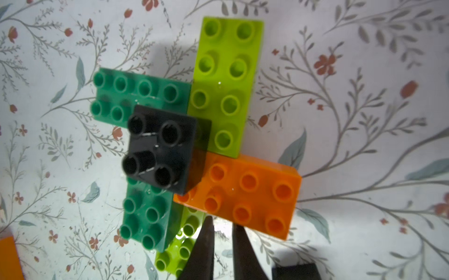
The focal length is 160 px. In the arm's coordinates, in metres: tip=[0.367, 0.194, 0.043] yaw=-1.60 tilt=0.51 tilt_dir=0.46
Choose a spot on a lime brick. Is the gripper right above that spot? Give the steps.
Lime brick: at (229, 38)
Spot straight below the gripper: (233, 205)
Gap right in the image ~ 0.007 m (measured parallel to the ground, though from here the point appears left of the landing spot)
Gap up in the image ~ 0.096 m
Image right, in the arm's axes = (cos(yaw), sin(yaw)) = (cos(-1.60), sin(-1.60)) = (-0.029, -1.000)
Image up, in the arm's axes = (-sin(yaw), cos(yaw)) = (1.000, -0.029)
Move = gap right * image right + gap up * image up = 0.007 * (-0.029, -1.000) + 0.096 * (1.000, -0.029) = (0.096, -0.010) m
Target = tip + move = (0.367, 0.194) + (0.096, -0.010) = (0.463, 0.184) m
Distance to move = sqrt(0.096**2 + (-0.010)**2) = 0.097 m
Lined up (within 0.02 m)? 0.097 >= 0.02, so no
